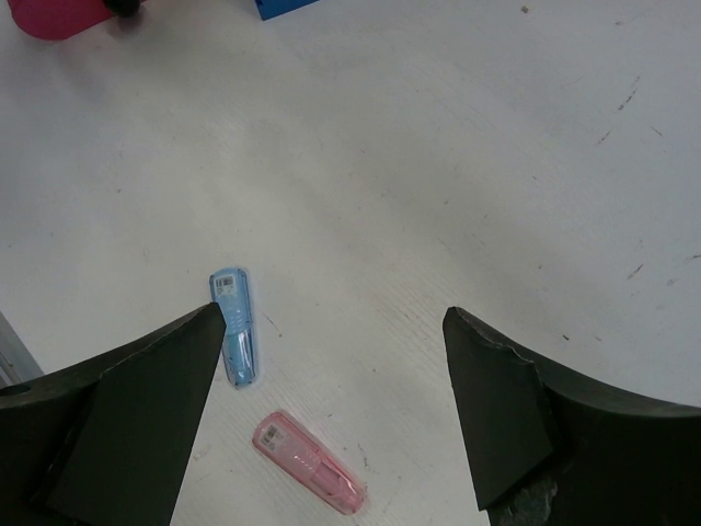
Operator: Need the pink case at (280, 437)'s length.
Robot: It's 0.084 meters long.
Operator: The pink case at (280, 437): how wide?
Robot: I'd put it at 0.026 meters.
Operator: Q: distance between the small translucent blue case at (227, 284) and the pink case at (280, 437)?
Robot: Best guess: 0.114 meters.
Operator: the depth at the pink case at (280, 437)?
Robot: Depth: 0.287 meters.
